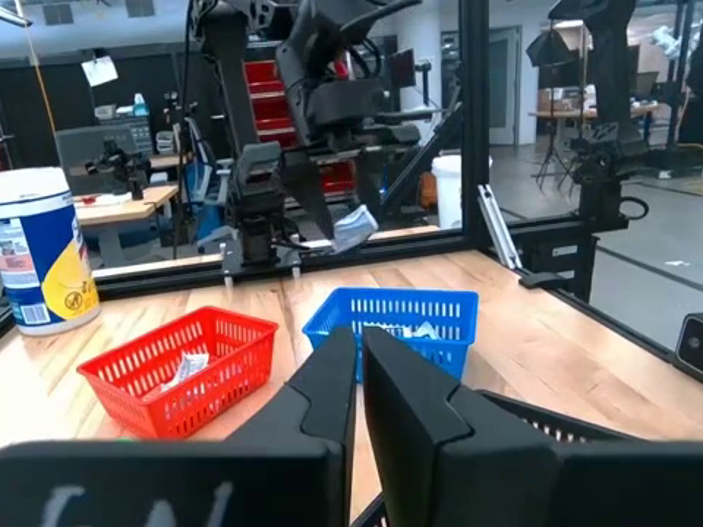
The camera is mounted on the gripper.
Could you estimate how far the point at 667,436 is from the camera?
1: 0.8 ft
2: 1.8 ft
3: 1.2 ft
3: 1.2 ft

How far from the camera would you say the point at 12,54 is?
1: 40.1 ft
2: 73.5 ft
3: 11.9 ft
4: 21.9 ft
3: 11.9 ft

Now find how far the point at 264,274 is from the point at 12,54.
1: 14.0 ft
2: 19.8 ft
1: 14.0 ft

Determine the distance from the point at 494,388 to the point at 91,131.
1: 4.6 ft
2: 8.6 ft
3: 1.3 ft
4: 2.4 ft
2: 8.6 ft

